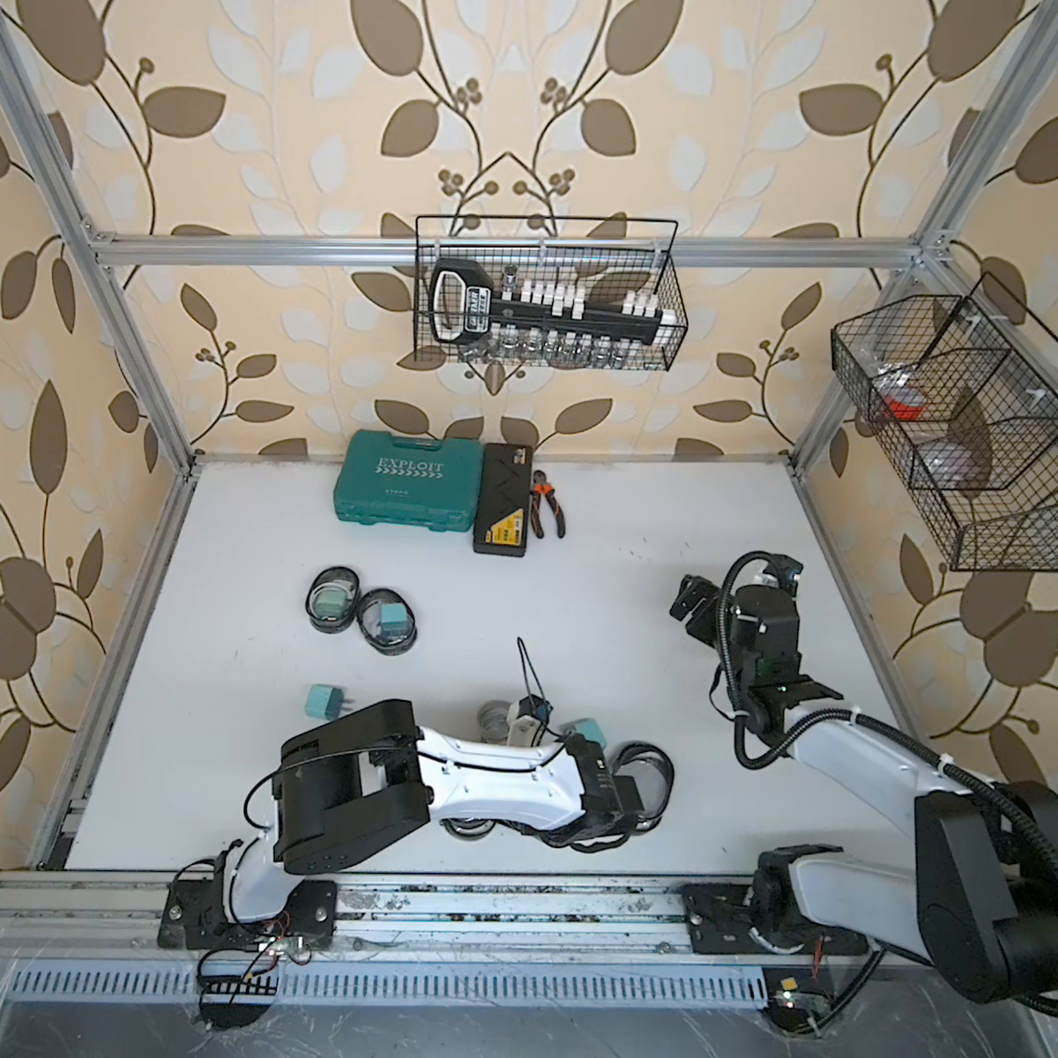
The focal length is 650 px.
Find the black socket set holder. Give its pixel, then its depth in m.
(465, 301), 0.856 m
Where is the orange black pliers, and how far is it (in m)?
(542, 492), 1.169 m
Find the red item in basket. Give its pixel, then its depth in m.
(906, 405), 0.821 m
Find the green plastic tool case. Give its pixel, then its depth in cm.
(383, 479), 114.2 cm
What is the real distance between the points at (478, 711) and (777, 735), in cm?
39.5
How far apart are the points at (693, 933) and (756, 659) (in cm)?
33.3
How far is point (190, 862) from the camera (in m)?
0.765
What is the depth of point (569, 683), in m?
0.931
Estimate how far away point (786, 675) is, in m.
0.695
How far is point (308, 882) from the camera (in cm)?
49.6
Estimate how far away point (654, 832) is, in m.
0.809
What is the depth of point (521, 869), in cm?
79.2
